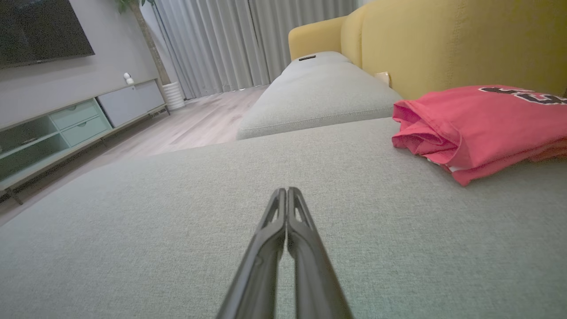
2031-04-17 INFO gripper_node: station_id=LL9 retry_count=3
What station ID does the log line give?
LL9
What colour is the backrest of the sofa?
Yellow.
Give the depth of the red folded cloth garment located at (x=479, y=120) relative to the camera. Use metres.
I'd estimate 0.24 m.
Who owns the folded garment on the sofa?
Can't tell from the photo.
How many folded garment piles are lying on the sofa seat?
There is one folded garment pile on the sofa seat.
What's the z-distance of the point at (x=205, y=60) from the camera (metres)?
The camera is 3.63 m from the point at (x=205, y=60).
